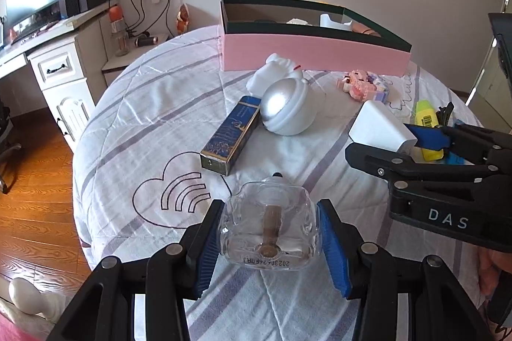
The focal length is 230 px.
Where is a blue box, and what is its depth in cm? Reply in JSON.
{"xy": [232, 133], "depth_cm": 16.0}
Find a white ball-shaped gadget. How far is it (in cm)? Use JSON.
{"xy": [289, 108], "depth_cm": 15.8}
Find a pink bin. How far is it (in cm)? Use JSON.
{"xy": [312, 54], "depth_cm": 26.6}
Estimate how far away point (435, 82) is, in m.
0.331
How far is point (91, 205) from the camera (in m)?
0.117
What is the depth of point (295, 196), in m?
0.118
